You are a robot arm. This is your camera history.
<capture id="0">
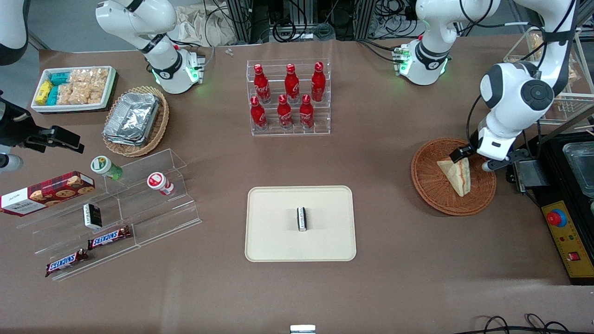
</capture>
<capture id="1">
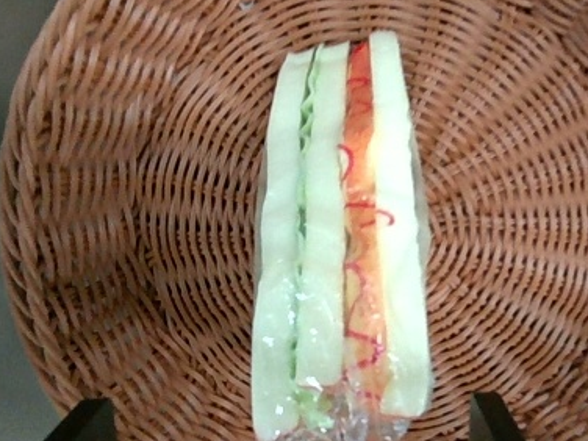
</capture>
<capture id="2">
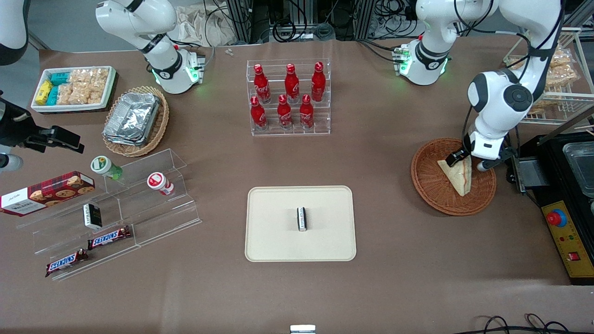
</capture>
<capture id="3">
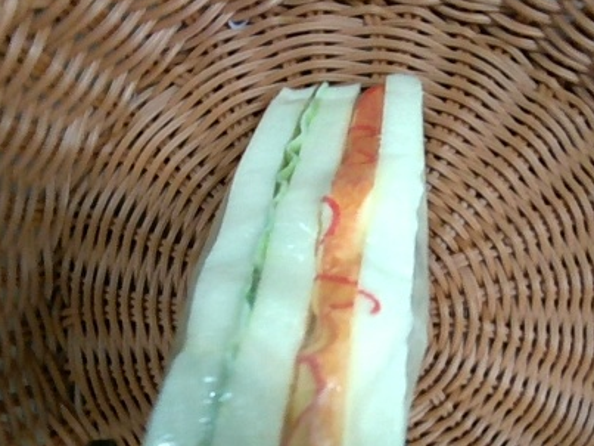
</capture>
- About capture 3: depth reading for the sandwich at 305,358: 124 mm.
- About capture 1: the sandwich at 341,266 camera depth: 183 mm.
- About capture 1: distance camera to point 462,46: 245 mm.
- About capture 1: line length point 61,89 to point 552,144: 197 mm.
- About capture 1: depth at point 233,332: 285 mm.
